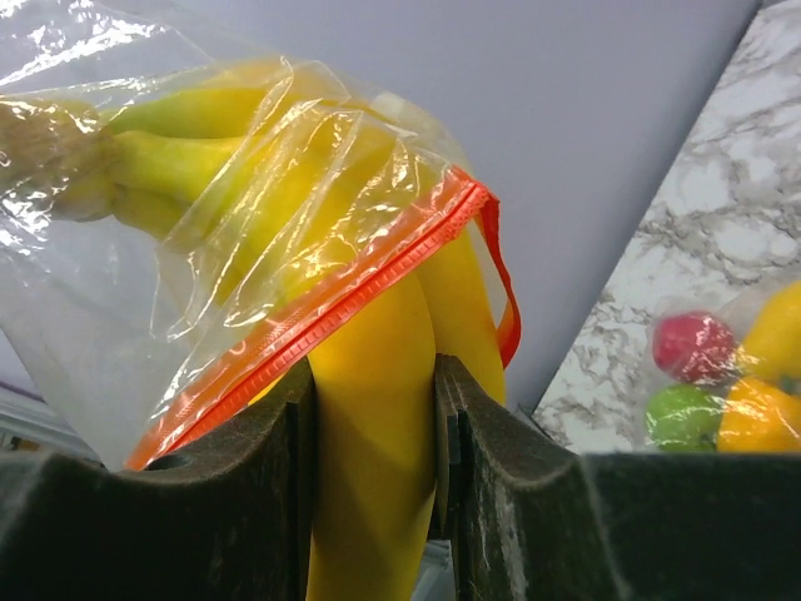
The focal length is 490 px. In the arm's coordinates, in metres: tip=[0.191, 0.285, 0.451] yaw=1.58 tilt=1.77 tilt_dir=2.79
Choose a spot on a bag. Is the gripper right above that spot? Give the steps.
Bag: at (215, 194)
Spot straight below the gripper: (380, 363)
Gap right in the picture ≈ 0.021 m (as if seen from straight overhead; perspective puts the point's pixel left of the landing spot)
Gap up in the picture ≈ 0.010 m
Picture right, in the arm's axes = (cos(yaw), sin(yaw)) = (cos(1.58), sin(1.58)) = (-0.009, 1.000)
Picture up, in the arm's axes = (-sin(yaw), cos(yaw)) = (-1.000, -0.009)
Move = gap right × picture right + gap up × picture up = 0.021 × (-0.009, 1.000) + 0.010 × (-1.000, -0.009) = (-0.010, 0.021) m
New position = tip + move = (0.191, 0.285) + (-0.010, 0.021) = (0.181, 0.306) m
Length of the move = √((-0.010)² + 0.021²) = 0.023 m
Lined up (within 0.02 m)? 0.023 ≥ 0.02, so no
